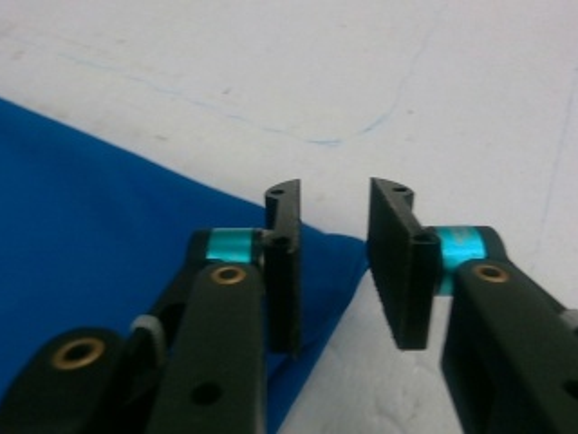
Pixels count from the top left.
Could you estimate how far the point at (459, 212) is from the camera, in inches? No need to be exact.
6
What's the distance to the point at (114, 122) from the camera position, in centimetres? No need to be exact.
19
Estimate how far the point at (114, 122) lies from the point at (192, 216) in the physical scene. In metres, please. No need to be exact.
0.07
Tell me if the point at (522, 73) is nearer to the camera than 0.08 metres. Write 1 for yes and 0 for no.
0
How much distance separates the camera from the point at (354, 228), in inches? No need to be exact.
6
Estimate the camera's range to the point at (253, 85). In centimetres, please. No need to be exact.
19
